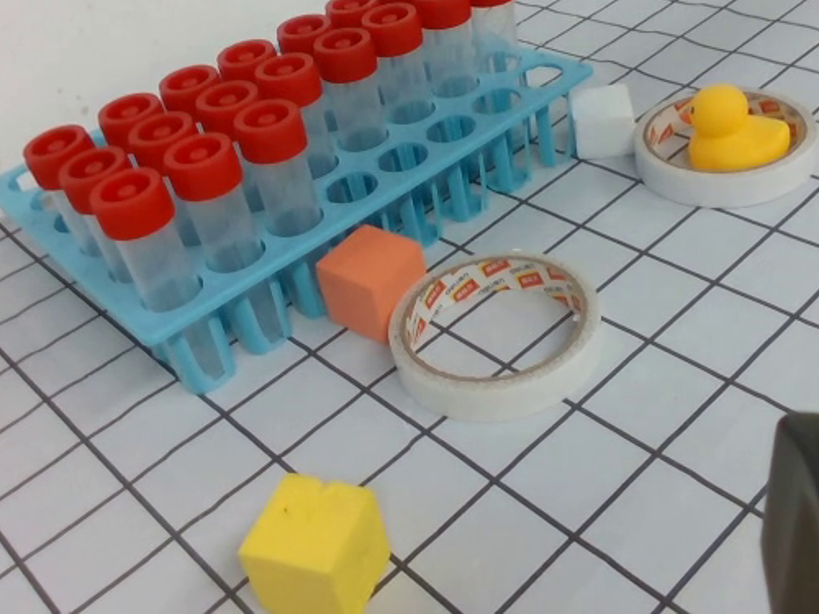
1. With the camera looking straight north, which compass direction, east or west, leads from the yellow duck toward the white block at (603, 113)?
West.
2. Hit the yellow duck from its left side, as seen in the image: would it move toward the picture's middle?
No.
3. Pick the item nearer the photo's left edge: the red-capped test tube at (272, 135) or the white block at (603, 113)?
The red-capped test tube.
